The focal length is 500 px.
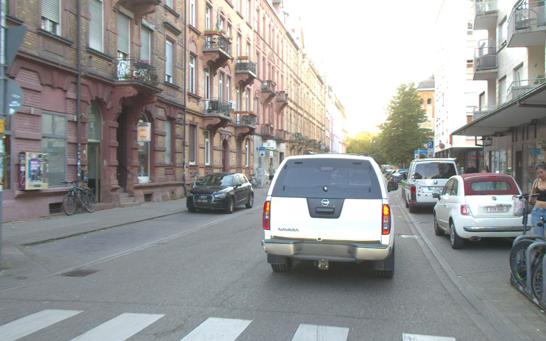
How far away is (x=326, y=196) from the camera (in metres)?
6.54

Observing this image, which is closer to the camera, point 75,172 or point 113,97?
point 75,172

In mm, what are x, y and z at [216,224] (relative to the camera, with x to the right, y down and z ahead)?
(-1638, 1512, 14635)

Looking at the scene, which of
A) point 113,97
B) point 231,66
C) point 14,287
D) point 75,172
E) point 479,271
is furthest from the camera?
point 231,66

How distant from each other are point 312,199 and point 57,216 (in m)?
11.1

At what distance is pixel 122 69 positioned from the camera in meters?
20.0

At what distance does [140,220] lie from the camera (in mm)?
15054

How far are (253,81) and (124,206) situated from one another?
1974cm

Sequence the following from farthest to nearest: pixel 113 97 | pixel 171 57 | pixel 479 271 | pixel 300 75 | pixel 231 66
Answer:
pixel 300 75, pixel 231 66, pixel 171 57, pixel 113 97, pixel 479 271

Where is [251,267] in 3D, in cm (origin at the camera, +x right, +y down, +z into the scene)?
(-33, 146, 788)

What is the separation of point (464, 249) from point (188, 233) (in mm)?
6649

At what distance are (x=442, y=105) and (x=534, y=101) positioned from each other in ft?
122

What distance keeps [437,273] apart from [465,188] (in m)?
3.35

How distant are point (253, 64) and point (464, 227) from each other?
1106 inches

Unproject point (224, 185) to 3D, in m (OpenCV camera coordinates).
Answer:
(-1.79, 0.53, 18.49)

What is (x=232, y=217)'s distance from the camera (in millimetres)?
16413

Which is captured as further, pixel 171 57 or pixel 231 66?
pixel 231 66

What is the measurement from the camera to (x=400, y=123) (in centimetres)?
6523

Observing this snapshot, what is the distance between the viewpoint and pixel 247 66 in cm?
3505

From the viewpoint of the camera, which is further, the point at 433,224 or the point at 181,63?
the point at 181,63

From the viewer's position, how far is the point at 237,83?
1391 inches

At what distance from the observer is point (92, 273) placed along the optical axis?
788cm

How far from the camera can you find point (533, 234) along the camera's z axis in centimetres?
660
